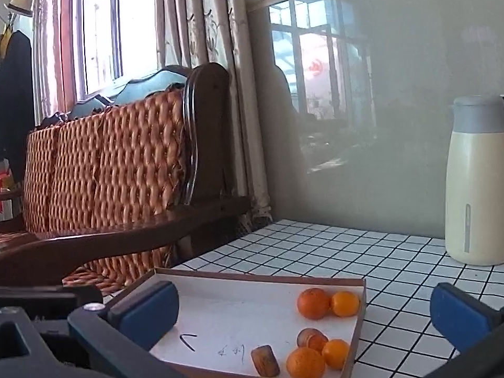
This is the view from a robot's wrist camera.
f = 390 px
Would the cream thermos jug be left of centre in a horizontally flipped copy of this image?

yes

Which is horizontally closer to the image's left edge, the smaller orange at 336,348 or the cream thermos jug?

the smaller orange

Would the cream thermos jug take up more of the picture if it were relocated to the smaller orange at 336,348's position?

yes

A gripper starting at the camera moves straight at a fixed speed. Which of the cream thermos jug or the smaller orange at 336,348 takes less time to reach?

the smaller orange

